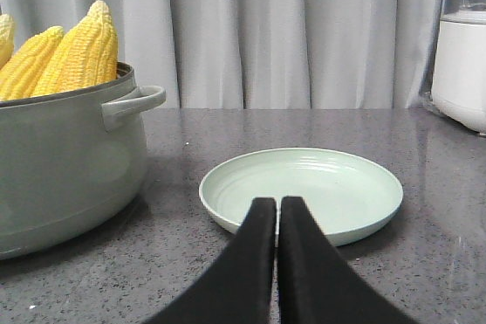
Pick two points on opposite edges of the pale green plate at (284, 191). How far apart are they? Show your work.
Physical size ≈ 19.2 cm
Edge pixels: (202, 181), (398, 206)
Size in pixels = √((398 − 202)² + (206 − 181)²) = 198 px
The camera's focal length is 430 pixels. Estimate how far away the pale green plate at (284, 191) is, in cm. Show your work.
Depth = focal length × physical size ÷ size in pixels = 430 × 19.2 ÷ 198 = 41.7 cm
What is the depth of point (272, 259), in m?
0.10
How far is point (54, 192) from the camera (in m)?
0.34
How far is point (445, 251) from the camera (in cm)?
36.4
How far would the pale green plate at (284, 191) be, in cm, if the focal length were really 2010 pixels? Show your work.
Depth = focal length × physical size ÷ size in pixels = 2010 × 19.2 ÷ 198 = 194.9 cm
